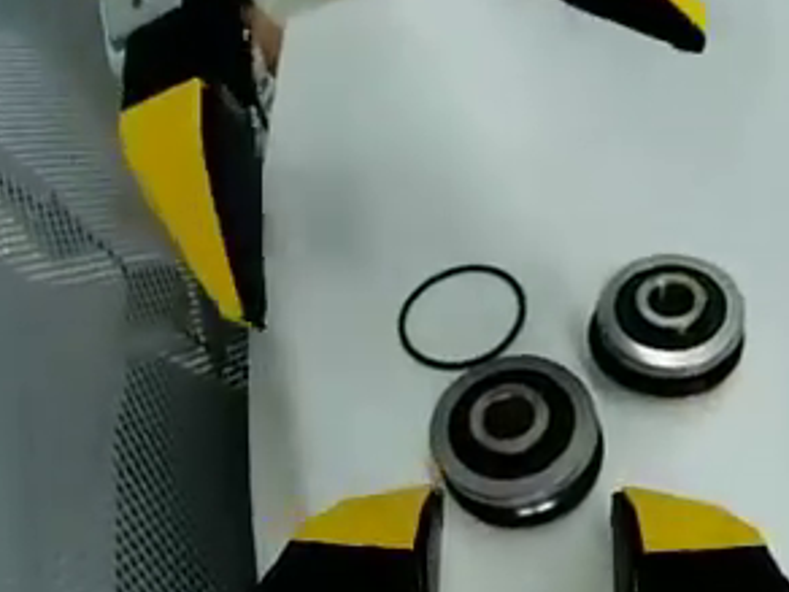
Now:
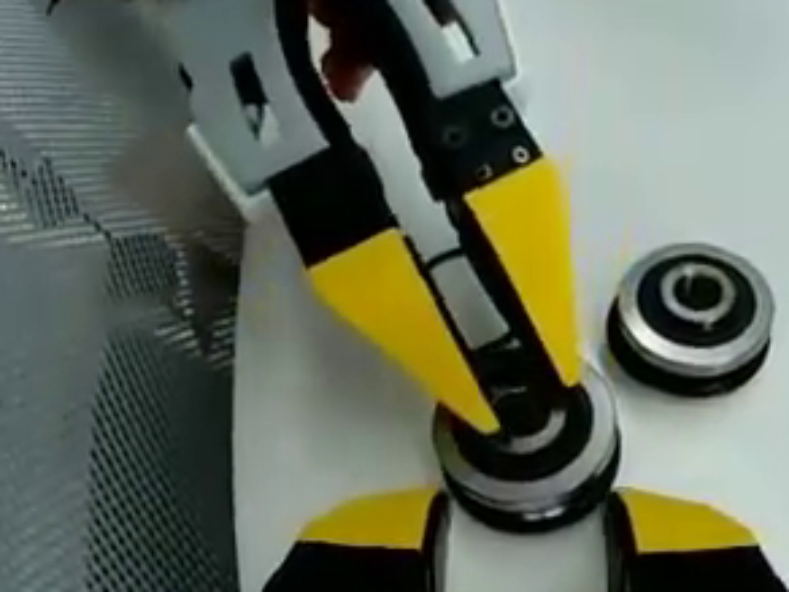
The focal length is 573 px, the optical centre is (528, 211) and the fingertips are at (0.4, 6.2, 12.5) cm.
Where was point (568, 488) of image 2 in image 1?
[554, 482]
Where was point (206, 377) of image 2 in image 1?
[223, 399]
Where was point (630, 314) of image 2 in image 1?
[609, 324]
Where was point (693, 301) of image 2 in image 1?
[666, 308]
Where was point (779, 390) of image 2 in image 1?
[755, 386]
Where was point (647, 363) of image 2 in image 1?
[626, 367]
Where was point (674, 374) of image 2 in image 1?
[651, 376]
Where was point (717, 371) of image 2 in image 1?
[693, 372]
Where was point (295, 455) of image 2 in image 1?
[305, 463]
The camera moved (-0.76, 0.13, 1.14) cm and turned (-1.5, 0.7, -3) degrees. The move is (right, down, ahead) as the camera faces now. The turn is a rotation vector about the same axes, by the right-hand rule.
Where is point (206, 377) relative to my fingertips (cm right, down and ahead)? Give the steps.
Same point in image 1: (223, 399)
Lens distortion: too large to triangulate
Depth ≈ 16.9 cm
Right of the camera ≈ -11.1 cm
Down from the camera ≈ 5.7 cm
From the fingertips = (right, down, depth) - fingertips = (-11.1, 5.7, 16.9) - (0.4, 6.2, 12.5) = (-11.5, -0.5, 4.4) cm
Between the fingers? no
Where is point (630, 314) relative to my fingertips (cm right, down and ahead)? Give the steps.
Same point in image 1: (609, 324)
Lens distortion: small
With the camera's turn undone = (609, 324) rotated by (1.5, -0.7, 3) degrees = (596, 312)
Shift in x = 596 - 630 = -34 px
Pixels from centre = 596 - 528 = 68 px
Depth = (focal length × move right - pixels from centre × move ahead) / shift = (573 × (-0.76) - 68 × 1.14) / (-34) = (-435.48 - 77.52) / (-34) = -513 / (-34) = 15.1 cm
Right of the camera = (x - centre x) × depth / focal length = (630 - 528) × 15.1 / 573 = 2.7 cm
Down from the camera = (y - centre y) × depth / focal length = (314 - 211) × 15.1 / 573 = 2.7 cm
From the fingertips = (right, down, depth) - fingertips = (2.7, 2.7, 15.1) - (0.4, 6.2, 12.5) = (2.3, -3.5, 2.6) cm
Between the fingers? no
